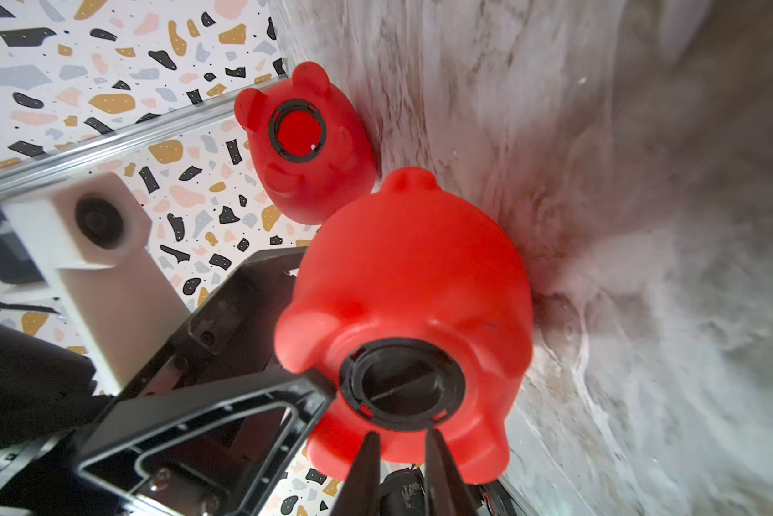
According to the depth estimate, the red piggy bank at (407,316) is 3.4 in from the camera.
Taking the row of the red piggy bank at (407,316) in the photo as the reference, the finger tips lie below it.
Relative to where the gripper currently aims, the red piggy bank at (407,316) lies 0.0 in right and 1.5 in up.
